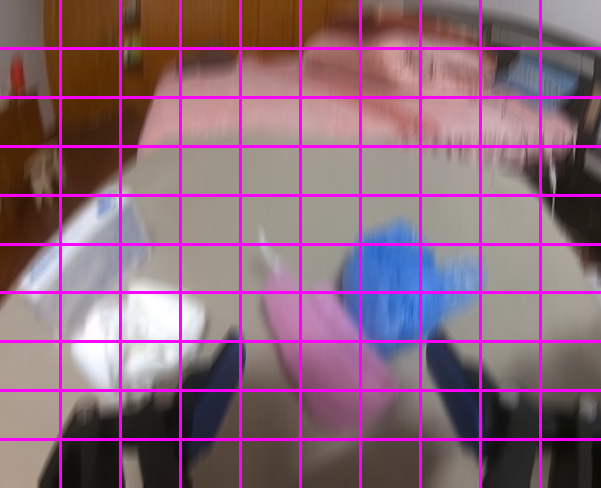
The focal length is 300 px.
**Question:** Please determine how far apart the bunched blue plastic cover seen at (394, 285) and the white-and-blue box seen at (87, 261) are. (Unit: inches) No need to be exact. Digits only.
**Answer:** 7

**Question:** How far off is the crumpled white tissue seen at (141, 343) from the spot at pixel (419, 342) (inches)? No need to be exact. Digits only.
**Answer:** 6

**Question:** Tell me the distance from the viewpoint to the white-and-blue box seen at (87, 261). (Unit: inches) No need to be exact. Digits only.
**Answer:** 6

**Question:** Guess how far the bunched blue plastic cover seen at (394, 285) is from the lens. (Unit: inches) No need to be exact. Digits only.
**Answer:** 6

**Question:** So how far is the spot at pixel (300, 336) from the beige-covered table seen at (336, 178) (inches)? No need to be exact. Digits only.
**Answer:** 8

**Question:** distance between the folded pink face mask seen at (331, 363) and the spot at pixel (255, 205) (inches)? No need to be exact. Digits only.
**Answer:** 7

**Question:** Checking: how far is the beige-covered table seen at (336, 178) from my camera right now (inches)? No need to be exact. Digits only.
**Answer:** 12

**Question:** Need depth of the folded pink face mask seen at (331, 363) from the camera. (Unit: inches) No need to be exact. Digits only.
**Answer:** 5

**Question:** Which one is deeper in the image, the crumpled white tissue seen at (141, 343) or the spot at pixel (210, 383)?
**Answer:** crumpled white tissue seen at (141, 343)

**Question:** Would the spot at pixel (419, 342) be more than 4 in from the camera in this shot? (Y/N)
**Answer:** Y.

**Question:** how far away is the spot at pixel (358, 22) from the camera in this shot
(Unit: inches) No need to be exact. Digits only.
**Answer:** 34

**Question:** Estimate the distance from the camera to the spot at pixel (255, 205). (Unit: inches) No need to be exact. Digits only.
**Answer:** 11

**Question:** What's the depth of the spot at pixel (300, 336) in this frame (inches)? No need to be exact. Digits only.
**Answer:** 6

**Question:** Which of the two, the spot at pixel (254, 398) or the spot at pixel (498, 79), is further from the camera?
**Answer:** spot at pixel (498, 79)

